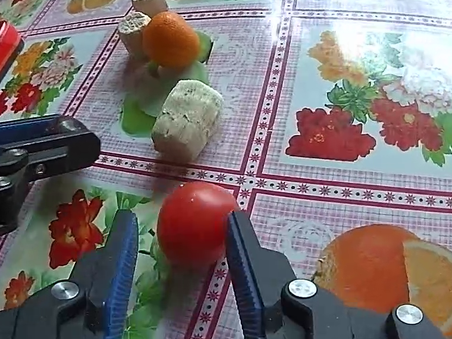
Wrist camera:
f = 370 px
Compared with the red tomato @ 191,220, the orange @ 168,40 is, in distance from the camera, farther.
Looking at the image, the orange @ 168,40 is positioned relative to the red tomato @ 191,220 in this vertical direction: up.
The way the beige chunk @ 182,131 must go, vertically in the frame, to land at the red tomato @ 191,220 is down.
